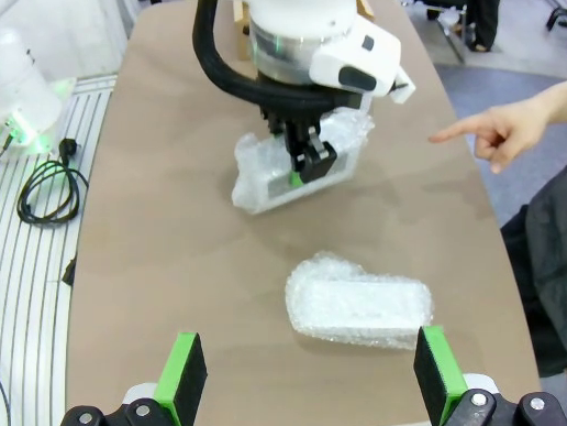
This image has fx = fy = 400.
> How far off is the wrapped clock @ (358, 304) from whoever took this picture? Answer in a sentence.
Seen from the camera, the wrapped clock @ (358, 304) lies at a depth of 15.2 inches.
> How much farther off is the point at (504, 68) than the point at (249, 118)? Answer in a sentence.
Along the optical axis, the point at (504, 68) lies beyond the point at (249, 118) by 60.1 inches.
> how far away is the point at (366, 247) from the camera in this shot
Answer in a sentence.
Seen from the camera, the point at (366, 247) lies at a depth of 20.0 inches.
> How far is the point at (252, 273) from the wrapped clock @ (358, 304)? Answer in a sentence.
The point at (252, 273) and the wrapped clock @ (358, 304) sit about 6.1 inches from each other.
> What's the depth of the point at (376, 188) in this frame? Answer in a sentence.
As far as I can tell, the point at (376, 188) is 21.8 inches from the camera.
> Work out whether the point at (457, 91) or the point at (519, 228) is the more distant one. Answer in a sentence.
Comparing the point at (457, 91) with the point at (519, 228), the object at greater depth is the point at (457, 91).
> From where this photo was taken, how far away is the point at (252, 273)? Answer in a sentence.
Seen from the camera, the point at (252, 273) lies at a depth of 19.4 inches.
